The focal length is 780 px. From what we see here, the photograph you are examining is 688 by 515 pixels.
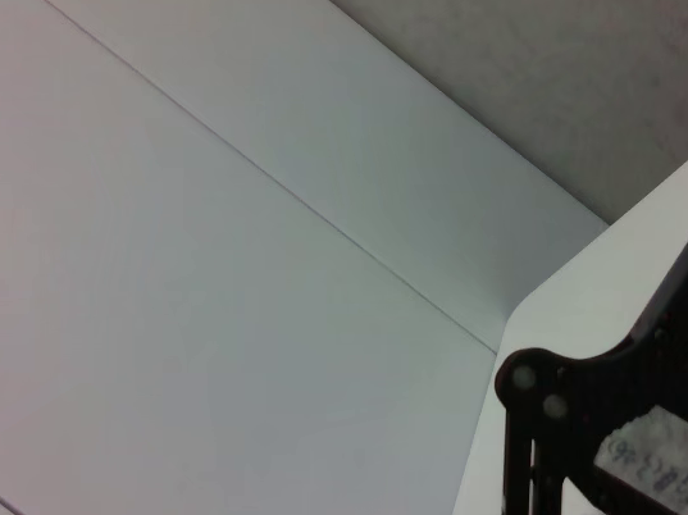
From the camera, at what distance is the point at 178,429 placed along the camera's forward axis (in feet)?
1.737

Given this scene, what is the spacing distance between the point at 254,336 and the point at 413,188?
30.0 cm

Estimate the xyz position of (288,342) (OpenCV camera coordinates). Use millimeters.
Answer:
(-44, 69, 627)

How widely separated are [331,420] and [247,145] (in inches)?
10.93

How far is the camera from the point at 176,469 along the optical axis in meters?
0.512

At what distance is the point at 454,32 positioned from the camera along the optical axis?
937mm

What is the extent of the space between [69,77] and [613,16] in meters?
0.582

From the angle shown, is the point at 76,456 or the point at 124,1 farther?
the point at 124,1

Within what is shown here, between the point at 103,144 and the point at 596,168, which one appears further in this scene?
the point at 596,168

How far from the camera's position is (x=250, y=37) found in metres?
0.826

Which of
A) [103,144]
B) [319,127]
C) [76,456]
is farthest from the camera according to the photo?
[319,127]

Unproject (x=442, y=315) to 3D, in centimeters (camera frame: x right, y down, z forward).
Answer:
(9.5, 5.6, 75.3)

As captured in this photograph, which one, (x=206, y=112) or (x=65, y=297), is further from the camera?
(x=206, y=112)

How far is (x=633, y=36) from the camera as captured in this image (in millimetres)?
887

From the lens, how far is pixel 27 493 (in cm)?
45.5

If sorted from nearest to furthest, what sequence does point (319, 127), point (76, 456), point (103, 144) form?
point (76, 456)
point (103, 144)
point (319, 127)

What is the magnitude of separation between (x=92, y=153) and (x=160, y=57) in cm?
15.4

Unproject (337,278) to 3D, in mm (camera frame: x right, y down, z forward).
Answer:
(-6, 19, 699)

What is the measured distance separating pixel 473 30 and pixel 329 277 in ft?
1.321

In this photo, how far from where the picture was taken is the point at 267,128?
0.761 metres

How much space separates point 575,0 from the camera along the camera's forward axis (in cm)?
88.3

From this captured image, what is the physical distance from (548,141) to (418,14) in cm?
22.3

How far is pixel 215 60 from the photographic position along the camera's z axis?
77.5 centimetres
